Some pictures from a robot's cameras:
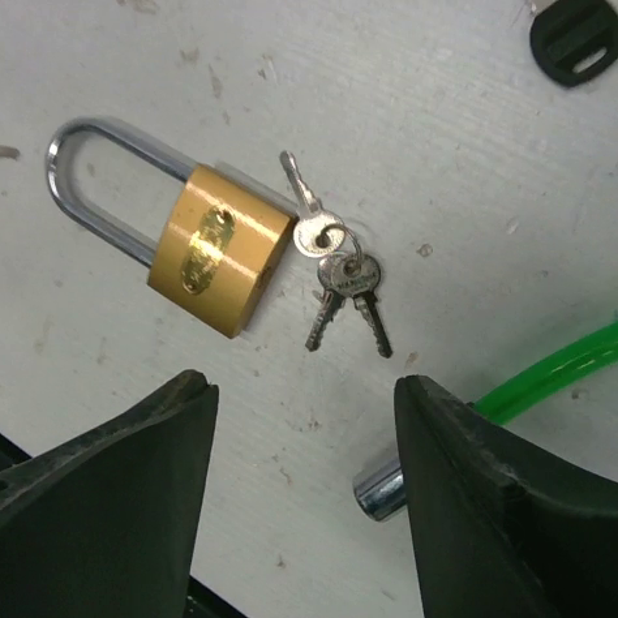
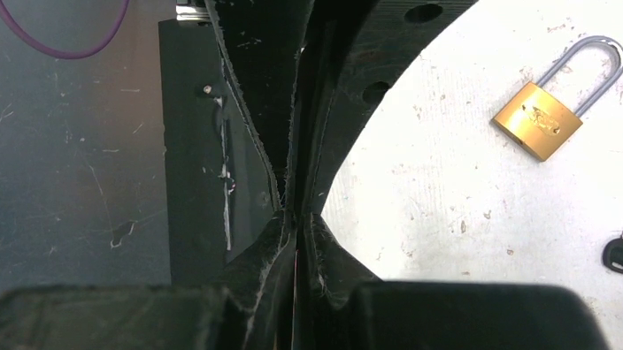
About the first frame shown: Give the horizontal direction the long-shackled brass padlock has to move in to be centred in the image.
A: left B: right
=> B
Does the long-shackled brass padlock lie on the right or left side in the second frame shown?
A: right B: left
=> A
